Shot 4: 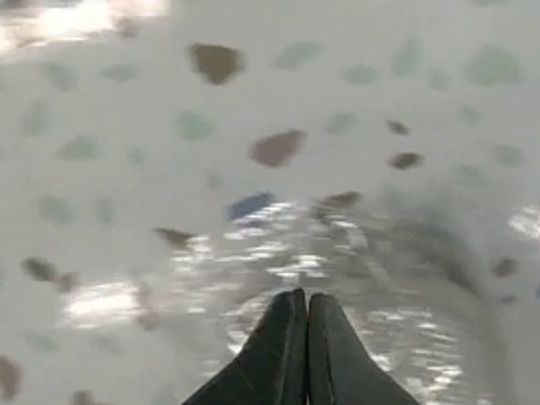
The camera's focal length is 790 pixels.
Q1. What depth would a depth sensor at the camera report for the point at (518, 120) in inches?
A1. around 10.7 inches

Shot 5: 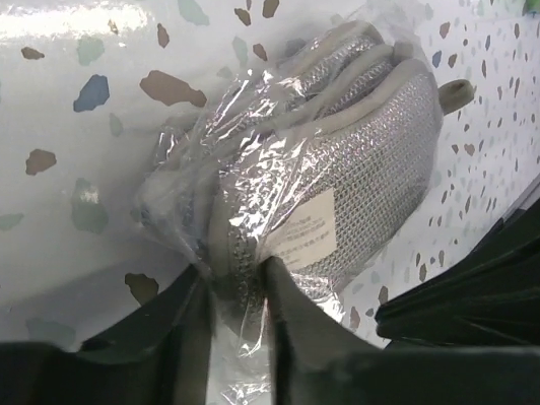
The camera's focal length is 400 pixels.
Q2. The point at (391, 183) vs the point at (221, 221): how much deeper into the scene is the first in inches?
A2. around 2.0 inches

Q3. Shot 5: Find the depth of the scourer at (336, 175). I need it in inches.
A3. around 5.9 inches

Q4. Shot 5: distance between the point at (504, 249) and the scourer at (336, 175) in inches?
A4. around 3.4 inches

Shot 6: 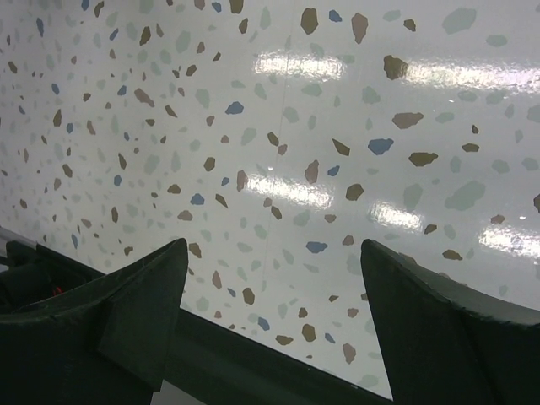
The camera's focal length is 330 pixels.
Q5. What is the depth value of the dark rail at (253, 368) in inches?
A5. around 14.0 inches

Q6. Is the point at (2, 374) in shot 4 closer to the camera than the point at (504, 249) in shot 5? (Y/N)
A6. N

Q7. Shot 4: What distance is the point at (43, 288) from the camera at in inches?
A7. around 12.7 inches

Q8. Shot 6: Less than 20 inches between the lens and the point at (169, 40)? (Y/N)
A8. Y

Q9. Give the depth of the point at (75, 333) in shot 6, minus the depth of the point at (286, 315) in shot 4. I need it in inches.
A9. -2.5 inches

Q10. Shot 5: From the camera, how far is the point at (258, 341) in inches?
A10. around 5.8 inches

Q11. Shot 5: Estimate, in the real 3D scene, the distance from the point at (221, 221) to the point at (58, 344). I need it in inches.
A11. around 3.0 inches

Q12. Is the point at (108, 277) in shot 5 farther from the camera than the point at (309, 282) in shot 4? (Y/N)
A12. N

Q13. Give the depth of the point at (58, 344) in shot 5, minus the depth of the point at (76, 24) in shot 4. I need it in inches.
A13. -6.2 inches

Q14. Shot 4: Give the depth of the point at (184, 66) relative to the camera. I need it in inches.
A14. around 11.5 inches

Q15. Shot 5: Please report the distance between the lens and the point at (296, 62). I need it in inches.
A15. around 6.5 inches

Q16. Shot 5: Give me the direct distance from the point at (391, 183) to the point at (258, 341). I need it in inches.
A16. around 3.5 inches

